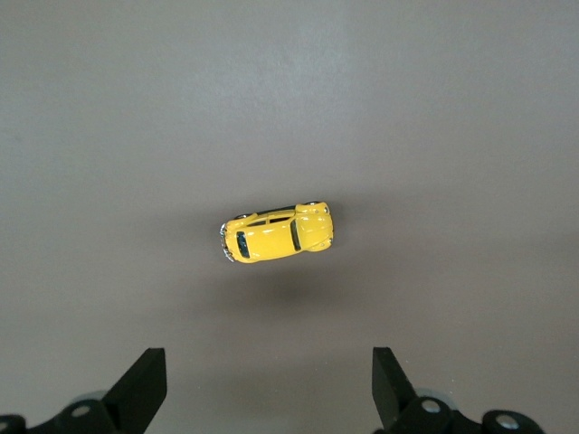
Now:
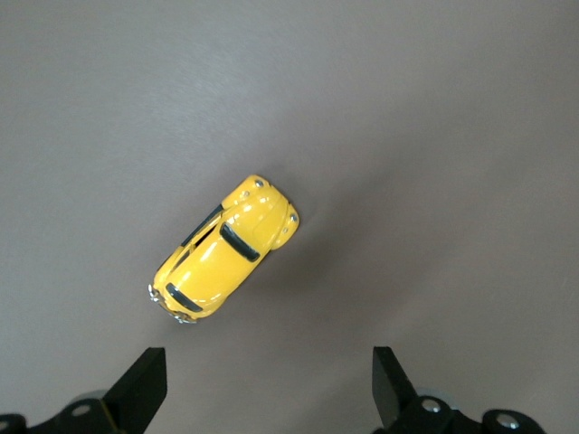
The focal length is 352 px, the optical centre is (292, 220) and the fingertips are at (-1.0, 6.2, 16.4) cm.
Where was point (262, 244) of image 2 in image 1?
[306, 244]
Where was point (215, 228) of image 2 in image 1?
[288, 219]
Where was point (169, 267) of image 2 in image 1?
[245, 222]
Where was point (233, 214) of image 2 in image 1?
[300, 217]
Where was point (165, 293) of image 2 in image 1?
[232, 234]
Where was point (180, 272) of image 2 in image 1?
[249, 229]
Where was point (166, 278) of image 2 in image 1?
[239, 227]
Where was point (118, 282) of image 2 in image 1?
[205, 210]
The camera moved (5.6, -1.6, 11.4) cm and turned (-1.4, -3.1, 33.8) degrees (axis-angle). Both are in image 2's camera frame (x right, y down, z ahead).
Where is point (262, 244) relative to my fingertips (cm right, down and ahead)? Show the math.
Match in image 1: (306, 244)
Lens distortion: small
Without the rotation = (306, 244) rotated by (1.4, 3.1, -33.8) degrees = (333, 219)
Parallax in x = 333 - 262 = 71 px
Pixels from centre = 333 - 292 = 41 px
Depth = (focal length * move right - pixels from centre * move ahead) / parallax = (352 * 5.6 - 41 * 11.4) / 71 = (1971.2 - 467.4) / 71 = 1503.8 / 71 = 21.2 cm
Right of the camera = (x - centre x) * depth / focal length = (262 - 292) * 21.2 / 352 = -1.8 cm
Down from the camera = (y - centre y) * depth / focal length = (244 - 220) * 21.2 / 352 = 1.4 cm
Offset = (right, down, depth) - fingertips = (-1.8, 1.4, 21.2) - (-1.0, 6.2, 16.4) = (-0.8, -4.8, 4.8) cm
Between the fingers? no
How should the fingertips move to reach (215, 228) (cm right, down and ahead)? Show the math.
Match in image 1: (288, 219)
Lens distortion: small
Without the rotation = (288, 219) rotated by (1.4, 3.1, -33.8) degrees = (304, 208)
Parallax in x = 304 - 215 = 89 px
Pixels from centre = 304 - 292 = 12 px
Depth = (focal length * move right - pixels from centre * move ahead) / parallax = (352 * 5.6 - 12 * 11.4) / 89 = (1971.2 - 136.8) / 89 = 1834.4 / 89 = 20.6 cm
Right of the camera = (x - centre x) * depth / focal length = (215 - 292) * 20.6 / 352 = -4.5 cm
Down from the camera = (y - centre y) * depth / focal length = (228 - 220) * 20.6 / 352 = 0.5 cm
Offset = (right, down, depth) - fingertips = (-4.5, 0.5, 20.6) - (-1.0, 6.2, 16.4) = (-3.5, -5.7, 4.2) cm
Between the fingers? no
